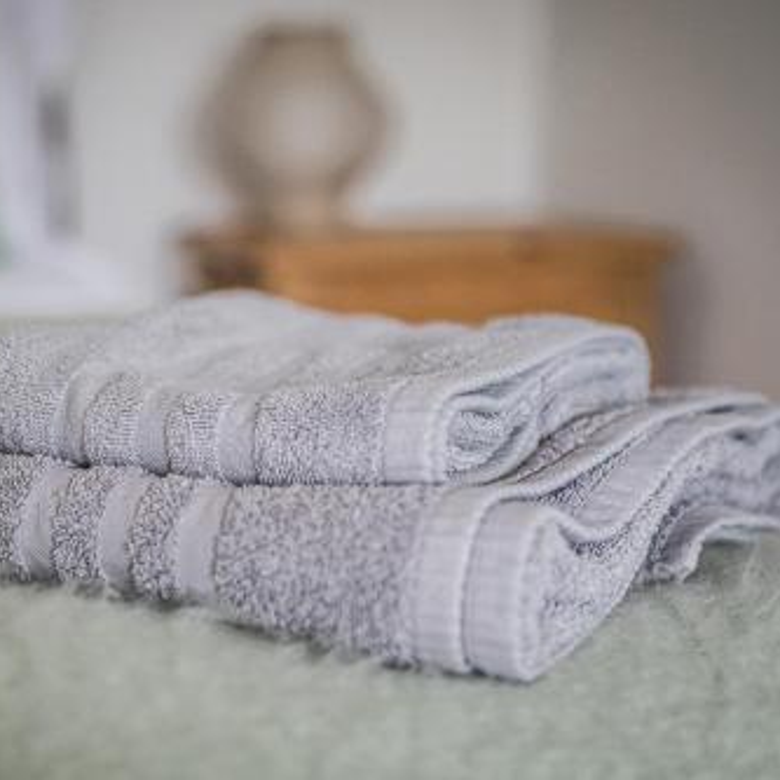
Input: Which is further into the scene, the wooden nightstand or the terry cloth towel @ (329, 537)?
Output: the wooden nightstand
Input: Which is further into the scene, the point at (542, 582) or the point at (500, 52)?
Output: the point at (500, 52)
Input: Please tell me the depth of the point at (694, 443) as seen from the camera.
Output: 31.4 in
